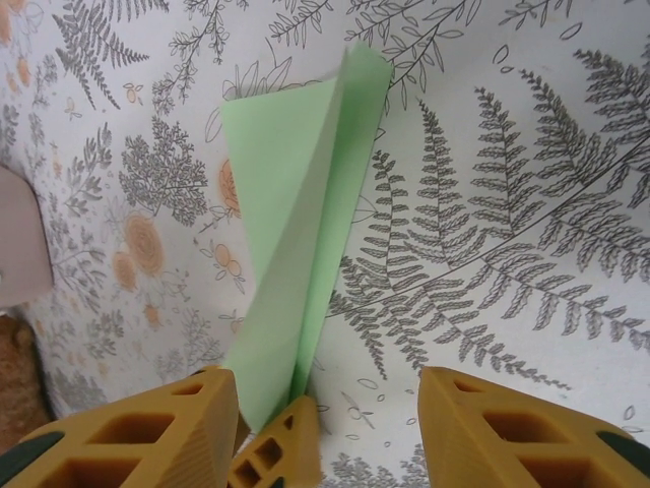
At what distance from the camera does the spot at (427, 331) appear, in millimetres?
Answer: Roughly 151 mm.
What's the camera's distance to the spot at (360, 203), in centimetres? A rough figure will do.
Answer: Roughly 15 cm.
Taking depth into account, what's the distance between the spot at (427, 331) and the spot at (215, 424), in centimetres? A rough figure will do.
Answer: Roughly 9 cm.
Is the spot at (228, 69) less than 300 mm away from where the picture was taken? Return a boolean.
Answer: True
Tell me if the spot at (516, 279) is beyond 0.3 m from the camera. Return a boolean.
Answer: False
